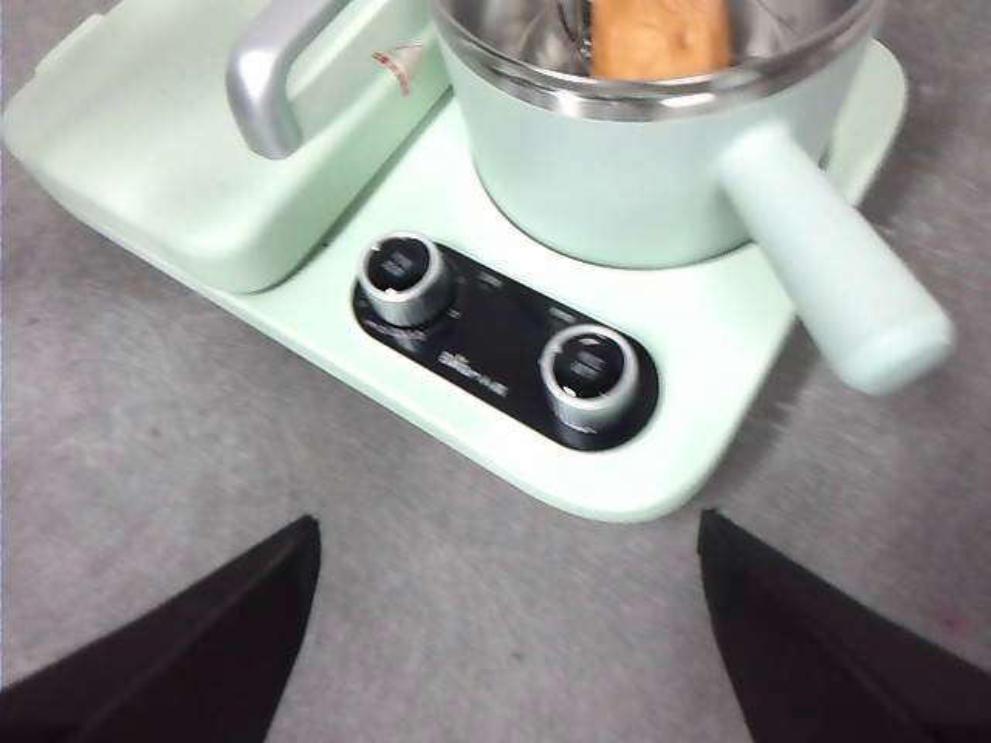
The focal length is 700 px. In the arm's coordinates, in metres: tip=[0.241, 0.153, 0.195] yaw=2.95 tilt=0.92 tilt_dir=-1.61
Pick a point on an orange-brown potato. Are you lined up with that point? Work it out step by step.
Orange-brown potato: at (644, 39)
Where the gripper would land if it went straight down: (588, 672)
Error right in the picture ≈ 0.038 m
Error up in the picture ≈ 0.177 m
Picture right, in the arm's axes = (cos(yaw), sin(yaw)) = (cos(2.95), sin(2.95)) = (-0.982, 0.190)
Picture up, in the arm's axes = (-sin(yaw), cos(yaw)) = (-0.190, -0.982)
Move = error right × picture right + error up × picture up = 0.038 × (-0.982, 0.190) + 0.177 × (-0.190, -0.982) = (-0.071, -0.167) m
Target = tip + move = (0.241, 0.153) + (-0.071, -0.167) = (0.170, -0.014) m
Distance to move = √((-0.071)² + (-0.167)²) = 0.181 m
Lined up (within 0.02 m)? 0.181 ≥ 0.02, so no
